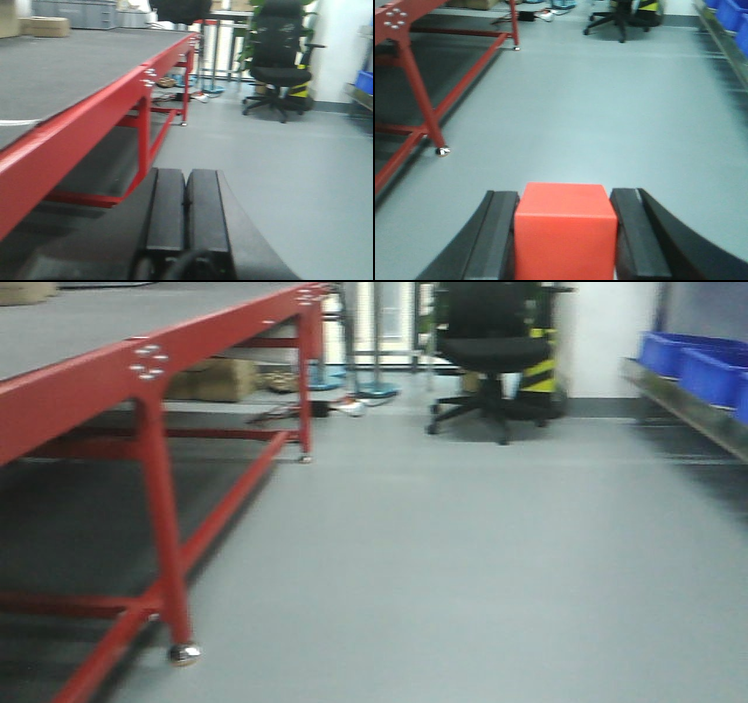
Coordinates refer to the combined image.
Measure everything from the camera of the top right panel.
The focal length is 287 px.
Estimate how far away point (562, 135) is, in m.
1.694
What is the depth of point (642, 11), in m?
2.954
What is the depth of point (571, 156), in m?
1.557
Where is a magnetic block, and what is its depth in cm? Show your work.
Pixel: (565, 234)
Opposite edges: (514, 230), (617, 230)
Apparent size = 617 - 514 = 103 px
Actual size ≈ 3.5 cm
Distance = focal length * actual size / apparent size = 287 * 3.5 / 103 = 9.8 cm
